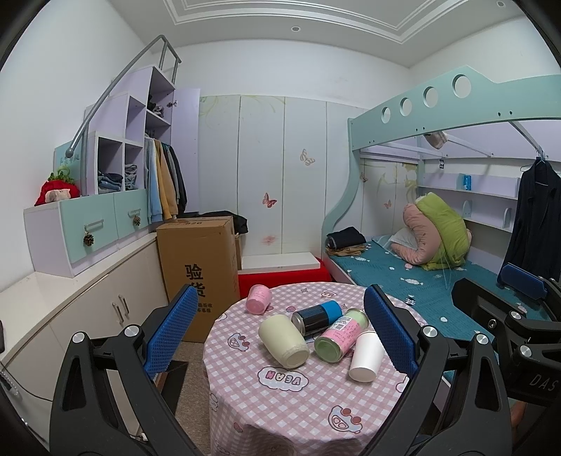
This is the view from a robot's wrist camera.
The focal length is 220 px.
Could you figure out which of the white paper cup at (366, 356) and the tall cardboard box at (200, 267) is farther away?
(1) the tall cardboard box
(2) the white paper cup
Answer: 1
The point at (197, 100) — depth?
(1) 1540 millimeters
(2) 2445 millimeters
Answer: 1
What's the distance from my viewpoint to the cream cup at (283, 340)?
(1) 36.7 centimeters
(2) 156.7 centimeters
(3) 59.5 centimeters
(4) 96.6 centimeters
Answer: 1
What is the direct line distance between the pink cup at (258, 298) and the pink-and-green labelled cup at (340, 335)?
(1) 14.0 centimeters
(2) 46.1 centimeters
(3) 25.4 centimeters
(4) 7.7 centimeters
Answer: 3
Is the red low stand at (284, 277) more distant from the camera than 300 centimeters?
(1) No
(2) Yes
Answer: 1
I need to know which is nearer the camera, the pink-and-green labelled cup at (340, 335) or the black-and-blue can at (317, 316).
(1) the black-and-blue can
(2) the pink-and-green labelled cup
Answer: 2
